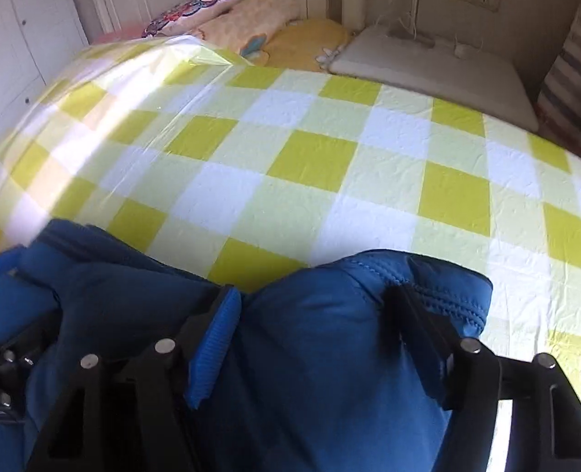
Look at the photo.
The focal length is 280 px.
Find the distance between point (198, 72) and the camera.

35.4 cm.

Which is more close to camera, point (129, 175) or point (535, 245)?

Point (535, 245).

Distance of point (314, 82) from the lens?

29.2 cm.

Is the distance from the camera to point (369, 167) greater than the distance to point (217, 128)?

No.

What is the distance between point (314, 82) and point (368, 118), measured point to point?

8.7 cm.

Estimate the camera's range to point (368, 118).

25.7 cm.

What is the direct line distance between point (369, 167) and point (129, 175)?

24.1 cm.

